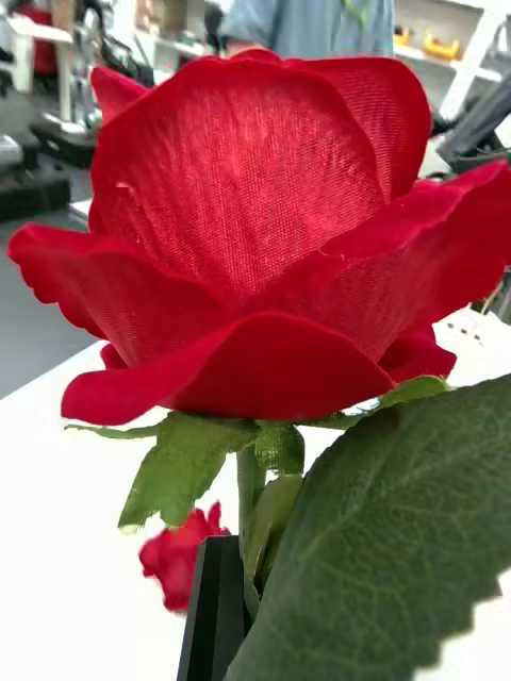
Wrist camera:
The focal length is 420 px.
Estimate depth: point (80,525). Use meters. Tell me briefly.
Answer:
The z-distance from the camera to point (80,525) is 0.40 metres.
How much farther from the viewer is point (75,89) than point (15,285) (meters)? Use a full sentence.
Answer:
The camera's distance to point (75,89) is greater than its distance to point (15,285) by 1.53 metres.
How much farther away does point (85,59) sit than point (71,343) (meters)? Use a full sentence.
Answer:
The distance from the camera to point (85,59) minus the distance to point (71,343) comes out to 1.52 metres.
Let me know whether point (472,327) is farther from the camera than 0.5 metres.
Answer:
Yes
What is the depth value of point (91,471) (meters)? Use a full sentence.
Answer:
From where the picture was taken, point (91,471) is about 0.45 metres away.
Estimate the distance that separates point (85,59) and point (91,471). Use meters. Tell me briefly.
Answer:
The Euclidean distance from point (85,59) to point (91,471) measures 3.82 metres.
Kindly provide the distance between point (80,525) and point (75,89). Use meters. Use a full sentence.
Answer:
Point (75,89) lies at a distance from point (80,525) of about 4.05 metres.
